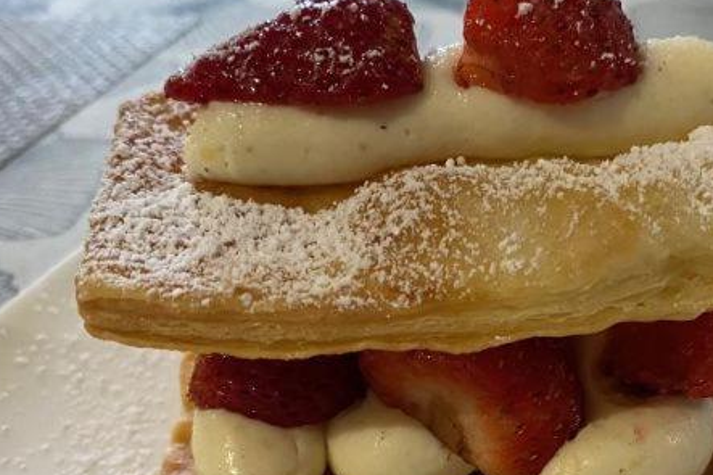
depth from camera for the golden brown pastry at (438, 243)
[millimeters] 208 millimeters.
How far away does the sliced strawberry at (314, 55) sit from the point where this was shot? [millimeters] 211 millimeters.
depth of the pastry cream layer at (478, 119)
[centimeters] 21.8 centimeters.
